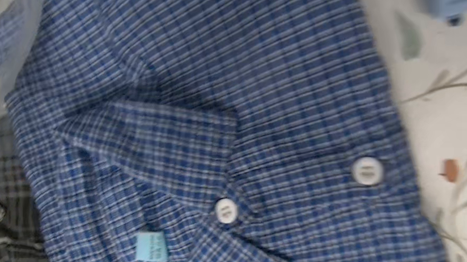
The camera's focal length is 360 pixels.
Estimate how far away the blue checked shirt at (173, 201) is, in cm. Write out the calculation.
Physical size ≈ 23.0 cm
Edges: (45, 243), (401, 128)
Size in the image = √((401 − 45)² + (243 − 128)²) = 374 px
Distance from the camera = focal length × physical size ÷ size in the image = 360 × 23.0 ÷ 374 = 22.1 cm
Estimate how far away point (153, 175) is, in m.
0.200
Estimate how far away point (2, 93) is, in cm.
25.4
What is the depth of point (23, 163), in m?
0.248
